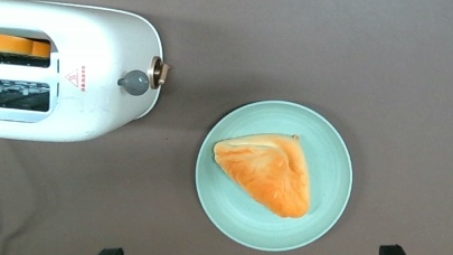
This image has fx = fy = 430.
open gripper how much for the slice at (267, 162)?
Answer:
about 3.9 inches
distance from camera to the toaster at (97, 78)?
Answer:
about 15.4 inches
